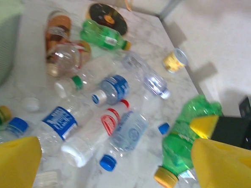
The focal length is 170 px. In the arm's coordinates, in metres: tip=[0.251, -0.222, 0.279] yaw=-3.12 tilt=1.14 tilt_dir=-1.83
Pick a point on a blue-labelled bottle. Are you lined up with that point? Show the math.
Blue-labelled bottle: at (60, 120)
Going straight down, the gripper lands at: (43, 176)
Gap right in the picture ~ 0.004 m
Gap up in the picture ~ 0.089 m
Picture right, in the arm's axes = (cos(yaw), sin(yaw)) = (cos(-3.12), sin(-3.12)) = (-1.000, -0.022)
Picture up, in the arm's axes = (-sin(yaw), cos(yaw)) = (0.022, -1.000)
Move = gap right * picture right + gap up * picture up = 0.004 * (-1.000, -0.022) + 0.089 * (0.022, -1.000) = (-0.002, -0.089) m
New position = tip + move = (0.251, -0.222) + (-0.002, -0.089) = (0.249, -0.311) m
Distance to move = sqrt((-0.002)**2 + (-0.089)**2) = 0.089 m
Lined up (within 0.02 m)? 0.089 >= 0.02, so no
